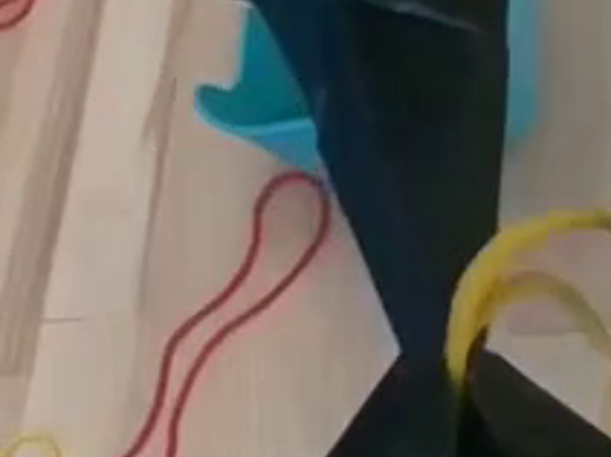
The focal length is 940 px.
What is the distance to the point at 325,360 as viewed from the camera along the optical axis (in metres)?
0.306

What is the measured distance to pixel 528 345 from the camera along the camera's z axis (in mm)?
275

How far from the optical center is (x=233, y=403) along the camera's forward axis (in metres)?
0.316

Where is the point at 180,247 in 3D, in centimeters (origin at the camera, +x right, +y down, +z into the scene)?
(-4.6, 0.7, 35.4)

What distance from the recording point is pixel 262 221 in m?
0.340

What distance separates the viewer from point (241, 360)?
32.1cm

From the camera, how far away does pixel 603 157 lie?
28.7 centimetres

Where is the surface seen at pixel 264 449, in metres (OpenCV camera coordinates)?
(-0.013, 0.072, 0.304)

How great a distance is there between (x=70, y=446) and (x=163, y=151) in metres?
0.118

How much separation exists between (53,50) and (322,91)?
328 millimetres

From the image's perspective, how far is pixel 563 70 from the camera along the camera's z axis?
305mm

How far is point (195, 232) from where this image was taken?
1.156 ft

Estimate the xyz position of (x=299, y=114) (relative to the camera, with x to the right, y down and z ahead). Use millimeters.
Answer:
(-1, -40, 335)

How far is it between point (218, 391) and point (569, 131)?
0.145 meters

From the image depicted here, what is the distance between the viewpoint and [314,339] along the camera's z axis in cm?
31.1

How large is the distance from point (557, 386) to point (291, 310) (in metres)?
0.096
